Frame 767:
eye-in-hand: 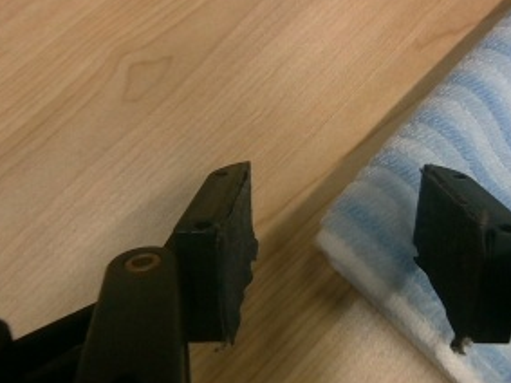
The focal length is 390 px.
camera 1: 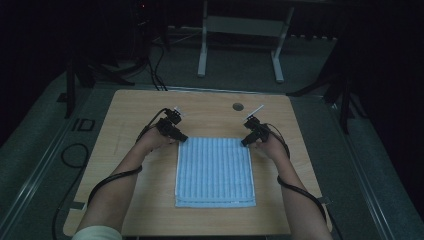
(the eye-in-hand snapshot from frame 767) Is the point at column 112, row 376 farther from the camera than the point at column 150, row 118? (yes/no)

No

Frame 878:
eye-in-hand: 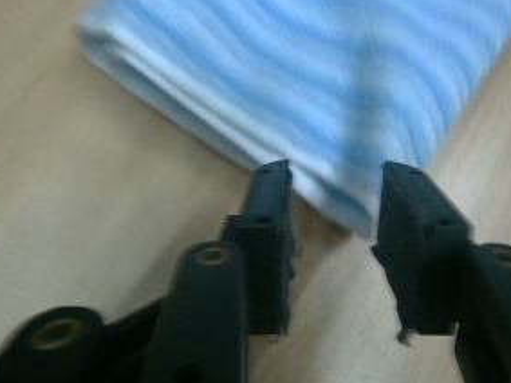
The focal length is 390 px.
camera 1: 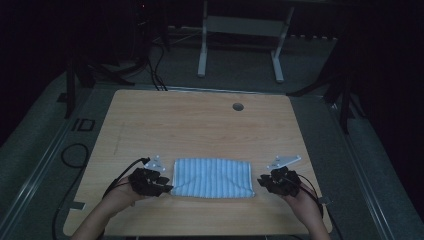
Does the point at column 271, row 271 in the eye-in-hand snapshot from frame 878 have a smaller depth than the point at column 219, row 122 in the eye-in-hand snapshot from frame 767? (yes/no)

Yes

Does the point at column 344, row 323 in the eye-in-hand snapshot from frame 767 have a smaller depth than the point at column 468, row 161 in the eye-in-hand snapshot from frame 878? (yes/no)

Yes

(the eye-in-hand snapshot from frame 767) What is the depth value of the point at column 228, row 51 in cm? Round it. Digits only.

14

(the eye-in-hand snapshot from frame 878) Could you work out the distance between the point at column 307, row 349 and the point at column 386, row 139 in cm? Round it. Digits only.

8

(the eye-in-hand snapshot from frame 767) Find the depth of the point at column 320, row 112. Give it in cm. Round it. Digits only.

13

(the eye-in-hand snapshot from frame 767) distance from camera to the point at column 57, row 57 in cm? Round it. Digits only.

14

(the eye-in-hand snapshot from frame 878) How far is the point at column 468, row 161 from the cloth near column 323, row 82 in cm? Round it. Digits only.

7

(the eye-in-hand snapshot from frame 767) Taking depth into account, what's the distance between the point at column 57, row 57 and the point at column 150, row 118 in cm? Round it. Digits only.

4

